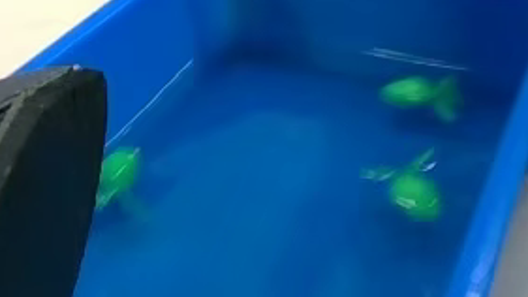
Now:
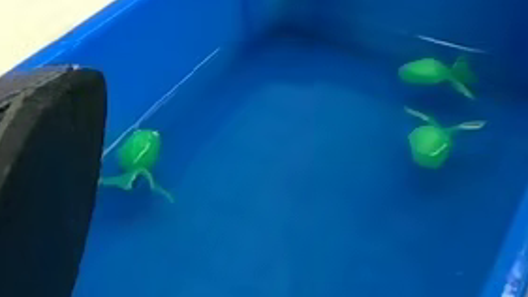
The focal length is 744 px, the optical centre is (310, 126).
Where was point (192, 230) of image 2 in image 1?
[159, 257]
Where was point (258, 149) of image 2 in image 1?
[221, 172]
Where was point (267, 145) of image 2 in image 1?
[230, 167]
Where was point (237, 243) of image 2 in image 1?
[205, 266]
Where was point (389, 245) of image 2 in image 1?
[357, 257]
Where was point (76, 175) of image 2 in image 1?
on the gripper
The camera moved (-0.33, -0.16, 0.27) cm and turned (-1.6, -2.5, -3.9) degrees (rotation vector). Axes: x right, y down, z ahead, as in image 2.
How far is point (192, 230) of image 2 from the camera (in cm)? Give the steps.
Match in image 1: (159, 257)
Lens distortion: small
With the camera's turn undone = (159, 257) rotated by (1.6, 2.5, 3.9) degrees = (185, 225)
Shift in x = 185 - 192 = -7 px, too small to triangulate
Depth by eye: about 29.6 cm
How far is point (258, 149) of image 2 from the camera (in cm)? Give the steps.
Match in image 1: (221, 172)
Lens distortion: small
With the camera's turn undone = (221, 172) rotated by (1.6, 2.5, 3.9) degrees = (252, 146)
Shift in x = 252 - 258 = -6 px, too small to triangulate
Depth by eye: about 33.5 cm
